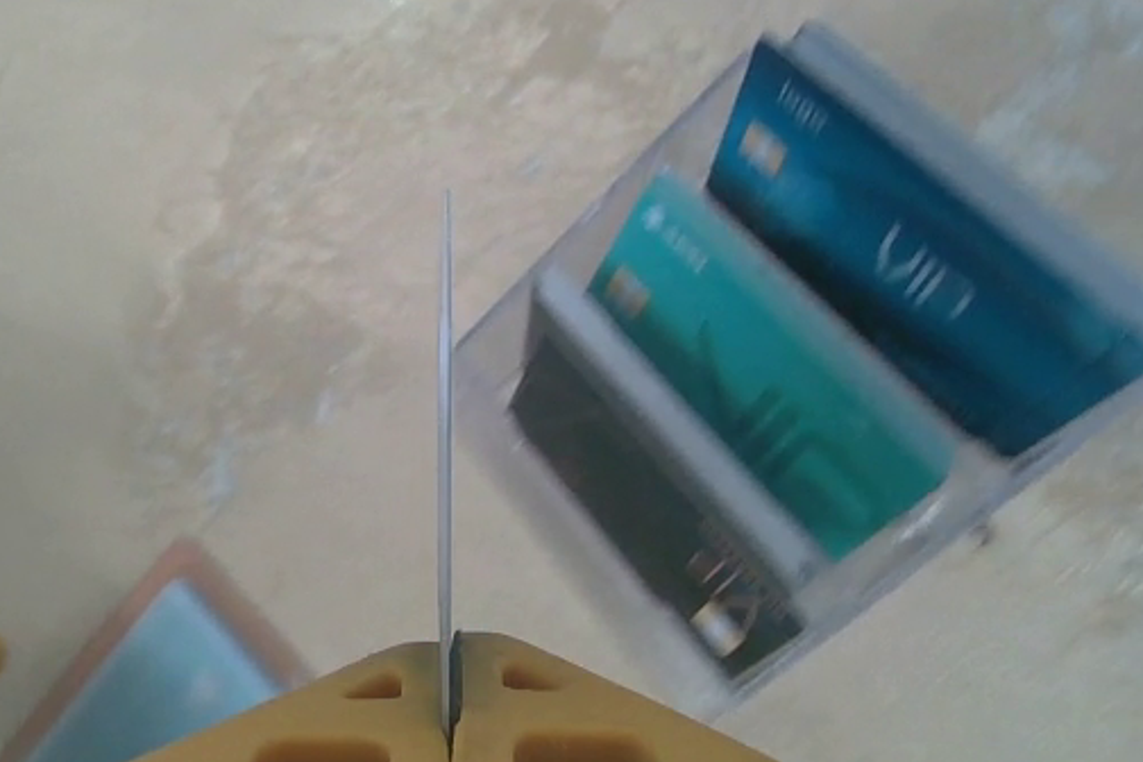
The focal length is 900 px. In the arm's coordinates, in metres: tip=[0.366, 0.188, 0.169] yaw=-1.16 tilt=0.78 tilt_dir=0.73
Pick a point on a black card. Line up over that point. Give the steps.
Black card: at (627, 479)
Where the gripper would land: (636, 635)
Error right in the image ≈ 0.005 m
Error up in the image ≈ 0.035 m
Image right, in the arm's axes = (cos(yaw), sin(yaw)) = (cos(-1.16), sin(-1.16)) = (0.399, -0.917)
Image up, in the arm's axes = (-sin(yaw), cos(yaw)) = (0.917, 0.399)
Move = error right * image right + error up * image up = 0.005 * (0.399, -0.917) + 0.035 * (0.917, 0.399) = (0.034, 0.009) m
New position = tip + move = (0.366, 0.188) + (0.034, 0.009) = (0.400, 0.197) m
Length of the move = sqrt(0.034^2 + 0.009^2) = 0.035 m
Lined up before the move (within 0.02 m)? 0.035 >= 0.02, so no
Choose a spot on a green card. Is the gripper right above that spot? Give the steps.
Green card: at (763, 377)
Where the gripper would land: (636, 635)
Error right in the image ≈ 0.036 m
Error up in the image ≈ 0.054 m
Image right, in the arm's axes = (cos(yaw), sin(yaw)) = (cos(-1.16), sin(-1.16)) = (0.399, -0.917)
Image up, in the arm's axes = (-sin(yaw), cos(yaw)) = (0.917, 0.399)
Move = error right * image right + error up * image up = 0.036 * (0.399, -0.917) + 0.054 * (0.917, 0.399) = (0.064, -0.011) m
New position = tip + move = (0.366, 0.188) + (0.064, -0.011) = (0.430, 0.177) m
Length of the move = sqrt(0.064^2 + (-0.011)^2) = 0.065 m
Lined up (within 0.02 m)? 0.065 >= 0.02, so no
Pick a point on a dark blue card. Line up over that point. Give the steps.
Dark blue card: at (933, 264)
Where the gripper would land: (636, 635)
Error right in the image ≈ 0.068 m
Error up in the image ≈ 0.072 m
Image right, in the arm's axes = (cos(yaw), sin(yaw)) = (cos(-1.16), sin(-1.16)) = (0.399, -0.917)
Image up, in the arm's axes = (-sin(yaw), cos(yaw)) = (0.917, 0.399)
Move = error right * image right + error up * image up = 0.068 * (0.399, -0.917) + 0.072 * (0.917, 0.399) = (0.093, -0.034) m
New position = tip + move = (0.366, 0.188) + (0.093, -0.034) = (0.459, 0.154) m
Length of the move = sqrt(0.093^2 + (-0.034)^2) = 0.099 m
Lined up before the move (within 0.02 m)? 0.099 >= 0.02, so no
